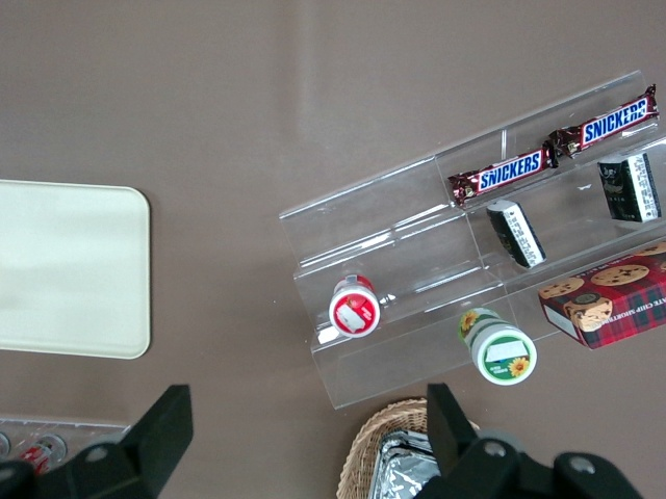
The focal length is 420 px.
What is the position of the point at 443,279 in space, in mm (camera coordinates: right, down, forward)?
(146, 46, 576)

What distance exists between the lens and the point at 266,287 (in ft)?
1.948

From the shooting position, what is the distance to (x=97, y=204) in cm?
59.5

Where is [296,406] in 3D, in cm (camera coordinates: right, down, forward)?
(-6.5, 24.0, 61.6)

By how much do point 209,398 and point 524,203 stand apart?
1.746 ft

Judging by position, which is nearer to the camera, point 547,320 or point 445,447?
point 445,447

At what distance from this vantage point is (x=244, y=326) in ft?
1.976

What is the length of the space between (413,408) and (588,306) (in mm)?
309

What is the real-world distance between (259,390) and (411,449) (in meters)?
0.231

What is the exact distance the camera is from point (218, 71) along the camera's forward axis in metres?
0.557

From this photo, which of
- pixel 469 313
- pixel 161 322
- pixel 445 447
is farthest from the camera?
pixel 161 322

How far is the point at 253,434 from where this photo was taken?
2.054ft

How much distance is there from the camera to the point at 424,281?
22.81 inches

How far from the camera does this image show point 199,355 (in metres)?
0.612

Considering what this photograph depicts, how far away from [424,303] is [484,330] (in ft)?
0.725

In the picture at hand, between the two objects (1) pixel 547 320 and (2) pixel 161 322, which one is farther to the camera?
(2) pixel 161 322

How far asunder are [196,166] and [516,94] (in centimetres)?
44.2

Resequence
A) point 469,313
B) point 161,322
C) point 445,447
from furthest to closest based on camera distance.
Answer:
1. point 161,322
2. point 469,313
3. point 445,447

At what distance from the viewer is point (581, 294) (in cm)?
37.5

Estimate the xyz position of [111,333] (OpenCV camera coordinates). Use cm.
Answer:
(-33.8, 12.9, 61.7)

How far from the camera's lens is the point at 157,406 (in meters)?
0.125

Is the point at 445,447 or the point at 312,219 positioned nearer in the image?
the point at 445,447

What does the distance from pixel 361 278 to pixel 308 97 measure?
26.3 centimetres
